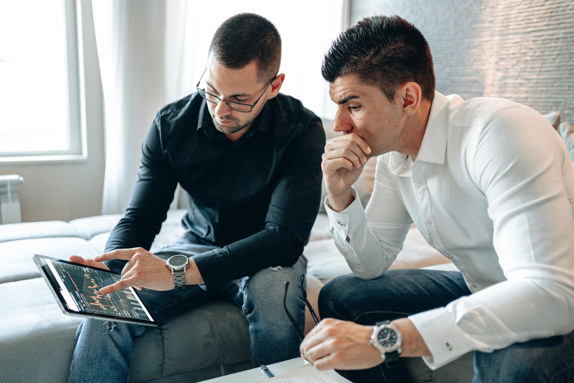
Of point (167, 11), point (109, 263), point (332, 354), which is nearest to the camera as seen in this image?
point (332, 354)

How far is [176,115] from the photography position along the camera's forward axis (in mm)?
1494

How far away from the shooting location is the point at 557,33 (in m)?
2.04

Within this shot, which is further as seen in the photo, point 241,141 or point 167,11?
point 167,11

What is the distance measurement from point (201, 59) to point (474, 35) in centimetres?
161

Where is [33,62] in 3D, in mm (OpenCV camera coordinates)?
(-1487, -759, 2607)

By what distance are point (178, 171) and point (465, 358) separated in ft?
3.31

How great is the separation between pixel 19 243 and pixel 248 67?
47.0 inches

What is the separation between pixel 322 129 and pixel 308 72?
1.93 m

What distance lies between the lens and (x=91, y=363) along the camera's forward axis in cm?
102

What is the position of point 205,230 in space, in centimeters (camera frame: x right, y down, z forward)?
(-28, 13, 152)

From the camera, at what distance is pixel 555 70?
6.80ft

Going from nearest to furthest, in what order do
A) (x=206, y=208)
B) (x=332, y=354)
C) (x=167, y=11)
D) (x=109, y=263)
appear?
(x=332, y=354) < (x=109, y=263) < (x=206, y=208) < (x=167, y=11)

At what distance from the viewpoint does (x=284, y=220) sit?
1294 mm

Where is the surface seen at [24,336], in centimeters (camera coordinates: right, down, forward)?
(-67, 37, 113)

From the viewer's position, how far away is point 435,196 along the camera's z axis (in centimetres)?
112

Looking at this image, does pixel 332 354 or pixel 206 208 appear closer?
pixel 332 354

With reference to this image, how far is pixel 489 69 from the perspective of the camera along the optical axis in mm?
2396

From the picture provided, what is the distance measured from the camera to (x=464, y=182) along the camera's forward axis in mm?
1047

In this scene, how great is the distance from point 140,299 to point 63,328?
25 cm

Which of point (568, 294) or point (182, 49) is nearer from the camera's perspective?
point (568, 294)

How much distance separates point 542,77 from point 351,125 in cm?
151

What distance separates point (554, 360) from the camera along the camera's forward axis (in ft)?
2.59
